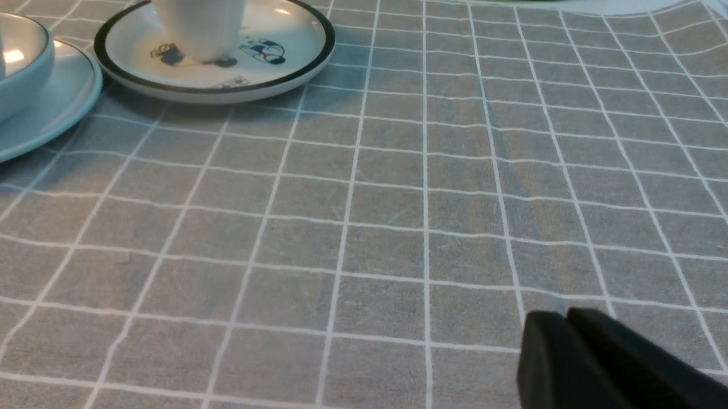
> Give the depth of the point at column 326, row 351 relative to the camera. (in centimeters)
25 centimeters.
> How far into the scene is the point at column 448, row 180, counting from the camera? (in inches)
14 inches.
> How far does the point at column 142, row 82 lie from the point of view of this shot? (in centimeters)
38 centimeters.
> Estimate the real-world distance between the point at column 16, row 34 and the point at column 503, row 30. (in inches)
16 inches.
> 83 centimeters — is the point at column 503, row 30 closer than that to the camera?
Yes.
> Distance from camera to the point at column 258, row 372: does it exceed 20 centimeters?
Yes.
